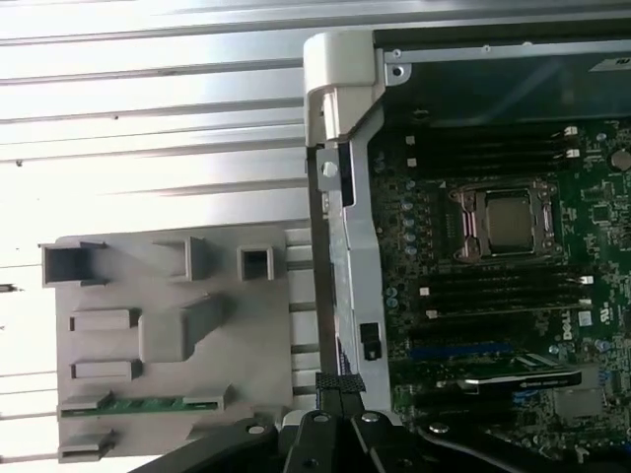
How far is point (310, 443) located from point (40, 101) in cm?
42.6

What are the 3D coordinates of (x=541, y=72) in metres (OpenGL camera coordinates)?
(0.153, 0.114, -0.259)

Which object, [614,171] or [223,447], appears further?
[614,171]

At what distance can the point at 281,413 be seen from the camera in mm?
357

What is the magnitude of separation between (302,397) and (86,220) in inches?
10.51

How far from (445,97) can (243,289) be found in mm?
237

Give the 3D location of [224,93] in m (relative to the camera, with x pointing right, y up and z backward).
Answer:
(-0.087, 0.145, -0.378)

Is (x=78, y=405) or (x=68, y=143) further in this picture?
(x=68, y=143)

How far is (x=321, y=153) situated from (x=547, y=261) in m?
0.263

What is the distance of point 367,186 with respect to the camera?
223 mm

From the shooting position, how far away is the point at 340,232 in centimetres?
24.0

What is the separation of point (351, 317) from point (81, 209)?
0.301 m

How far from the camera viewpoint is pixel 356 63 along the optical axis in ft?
0.688

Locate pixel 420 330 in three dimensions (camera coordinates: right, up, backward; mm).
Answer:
(97, -80, -353)

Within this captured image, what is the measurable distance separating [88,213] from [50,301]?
0.090 m

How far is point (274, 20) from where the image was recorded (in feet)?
1.252

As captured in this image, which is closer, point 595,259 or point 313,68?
point 313,68

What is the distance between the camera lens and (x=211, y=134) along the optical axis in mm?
377

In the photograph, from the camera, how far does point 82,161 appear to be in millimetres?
374

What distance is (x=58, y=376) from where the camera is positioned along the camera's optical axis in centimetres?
35.7

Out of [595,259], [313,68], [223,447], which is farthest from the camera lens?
[595,259]

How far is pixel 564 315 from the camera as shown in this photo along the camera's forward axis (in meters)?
0.360

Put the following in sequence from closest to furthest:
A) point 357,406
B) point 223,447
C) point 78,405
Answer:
point 223,447 < point 357,406 < point 78,405
